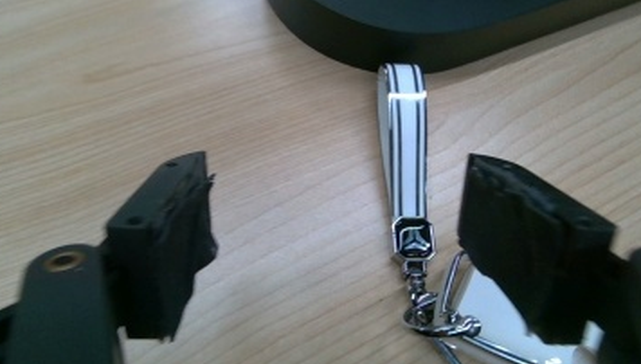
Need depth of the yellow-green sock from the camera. I don't see the yellow-green sock anywhere in the frame.
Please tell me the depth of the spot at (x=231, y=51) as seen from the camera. It's about 19.6 centimetres away.
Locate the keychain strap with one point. (x=406, y=148)
